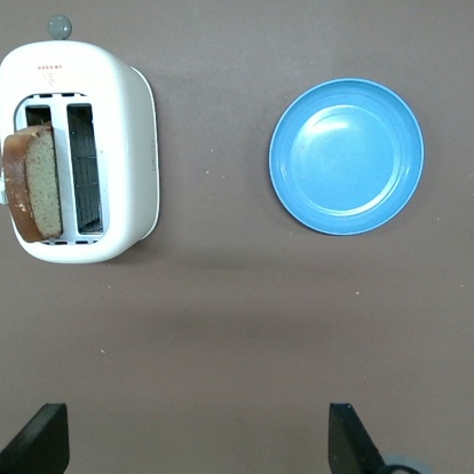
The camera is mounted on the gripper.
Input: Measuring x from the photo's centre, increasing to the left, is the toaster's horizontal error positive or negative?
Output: positive
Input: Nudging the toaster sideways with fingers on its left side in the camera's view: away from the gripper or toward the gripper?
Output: toward the gripper
